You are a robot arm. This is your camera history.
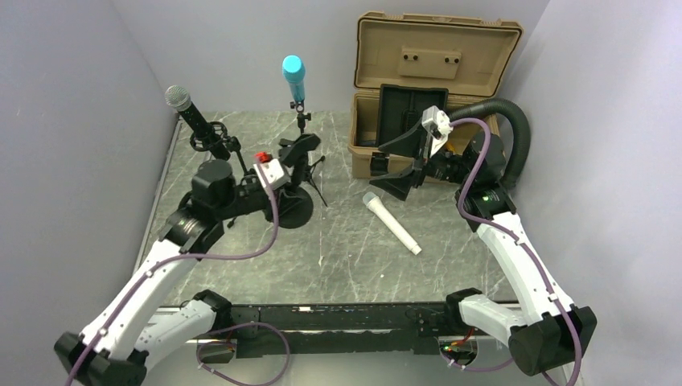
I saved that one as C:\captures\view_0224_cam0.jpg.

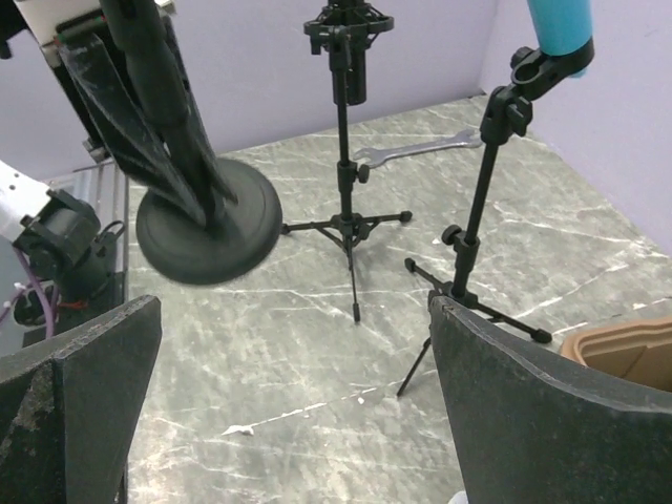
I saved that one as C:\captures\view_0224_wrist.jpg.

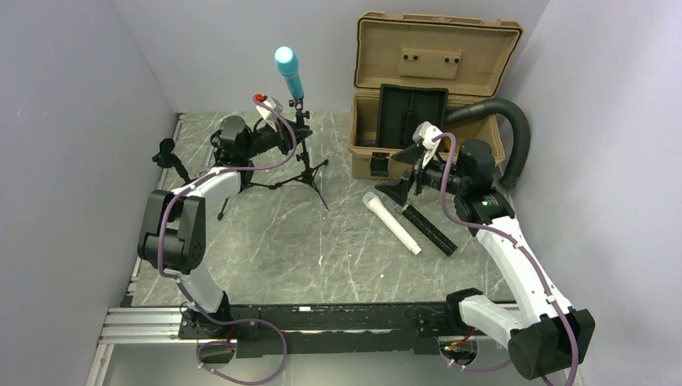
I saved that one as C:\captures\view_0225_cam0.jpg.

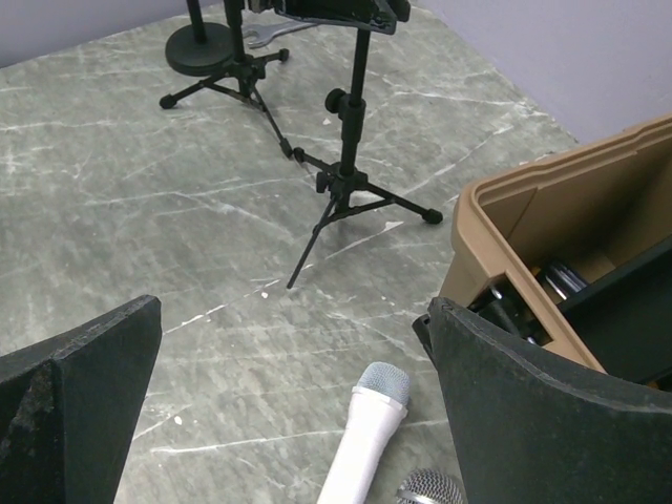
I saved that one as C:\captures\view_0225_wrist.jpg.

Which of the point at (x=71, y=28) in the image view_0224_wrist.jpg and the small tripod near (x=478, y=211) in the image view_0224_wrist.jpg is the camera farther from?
The small tripod near (x=478, y=211) in the image view_0224_wrist.jpg lies farther out.
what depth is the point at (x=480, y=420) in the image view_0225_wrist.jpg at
About 107 mm.
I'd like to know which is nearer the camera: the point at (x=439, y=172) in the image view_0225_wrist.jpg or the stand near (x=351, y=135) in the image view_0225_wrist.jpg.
The closer one is the stand near (x=351, y=135) in the image view_0225_wrist.jpg.
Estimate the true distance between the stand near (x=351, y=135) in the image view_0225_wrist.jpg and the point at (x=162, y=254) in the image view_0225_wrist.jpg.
Approximately 242 mm.
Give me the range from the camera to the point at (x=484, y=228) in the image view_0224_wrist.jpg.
Roughly 667 mm.
